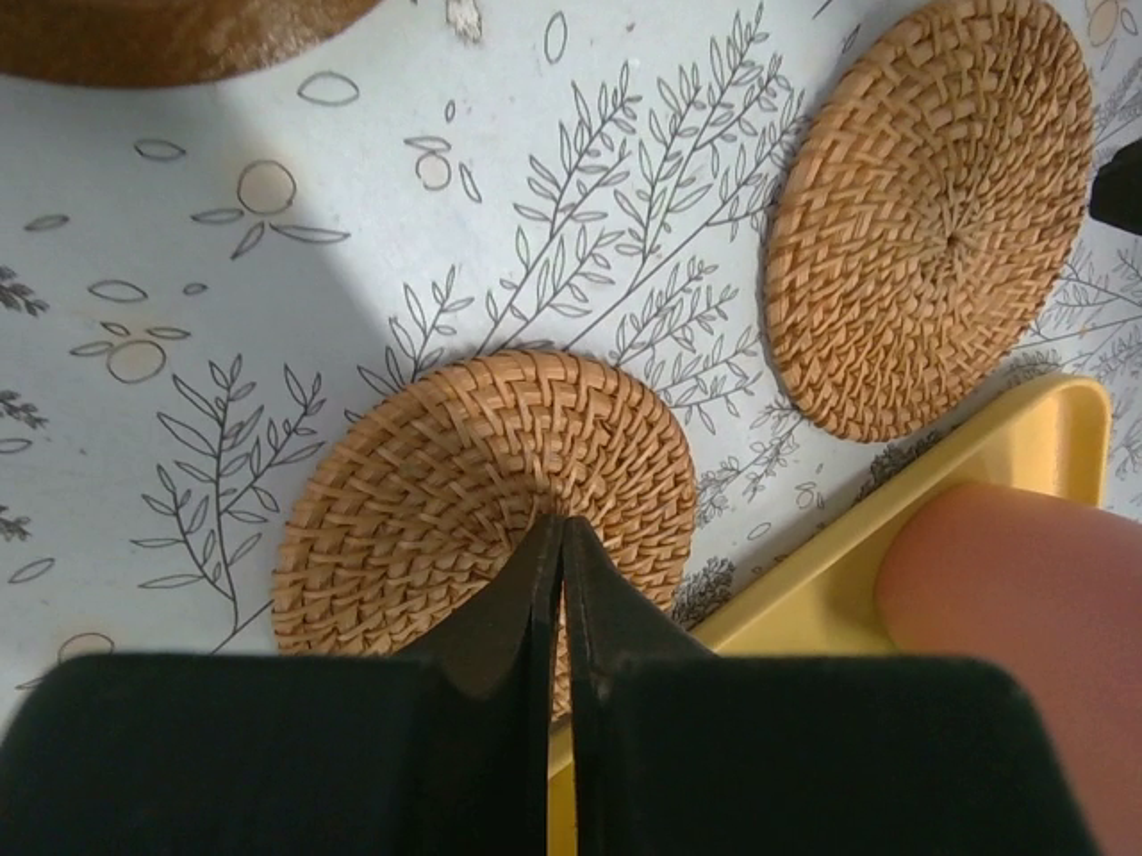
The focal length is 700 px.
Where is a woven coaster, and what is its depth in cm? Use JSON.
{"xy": [418, 507], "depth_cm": 13.3}
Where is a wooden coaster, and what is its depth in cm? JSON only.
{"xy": [90, 43], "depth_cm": 8.4}
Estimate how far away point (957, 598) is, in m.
0.197
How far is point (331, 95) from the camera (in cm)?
10.4
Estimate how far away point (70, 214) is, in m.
0.096
